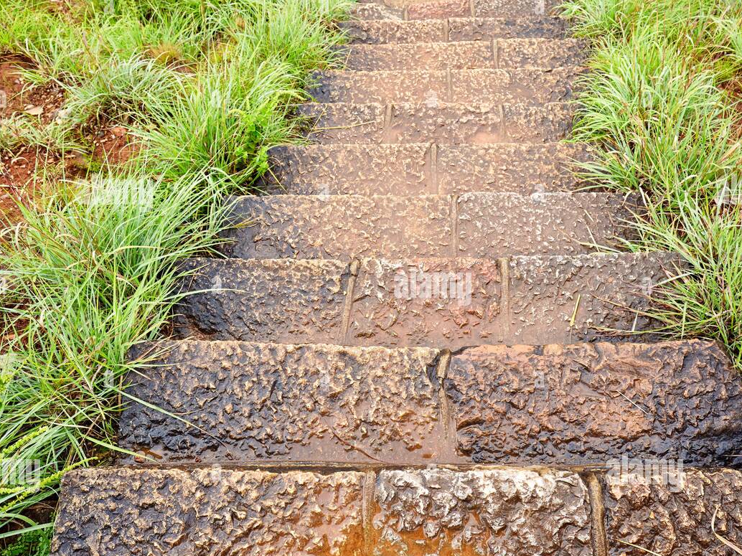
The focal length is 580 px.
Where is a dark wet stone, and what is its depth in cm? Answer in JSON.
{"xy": [283, 404], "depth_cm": 93.9}
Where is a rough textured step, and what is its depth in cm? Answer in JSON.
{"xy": [423, 524], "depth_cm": 80.6}
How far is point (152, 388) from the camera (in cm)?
96.2
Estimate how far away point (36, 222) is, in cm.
108.1
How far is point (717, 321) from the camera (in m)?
1.047
